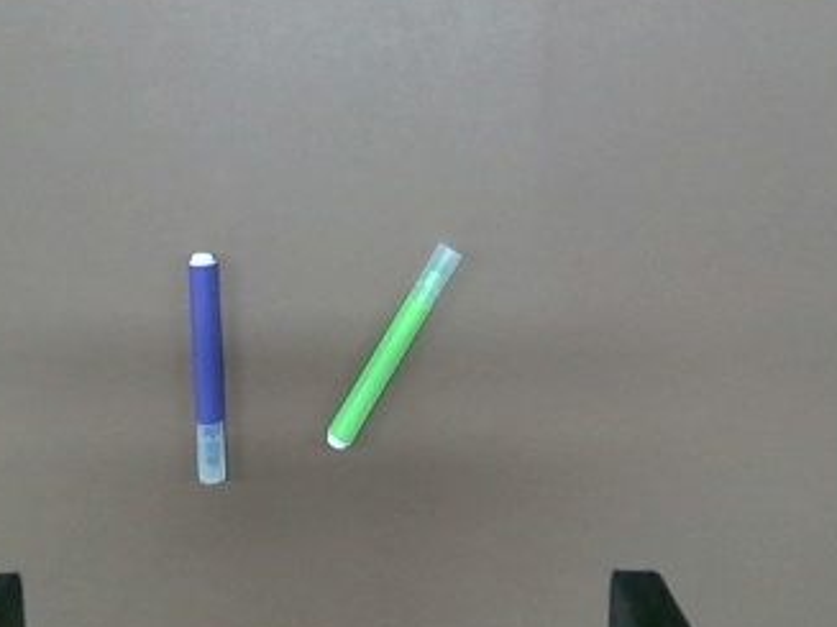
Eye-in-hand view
right or left: to end up in the horizontal centre of the frame, which way does the purple pen near (x=206, y=272) move?
[A] right
[B] left
A
In terms of the image's left and right, which way does the purple pen near (x=206, y=272) go to reach the light green pen near (x=410, y=318)?
[A] right
[B] left
A
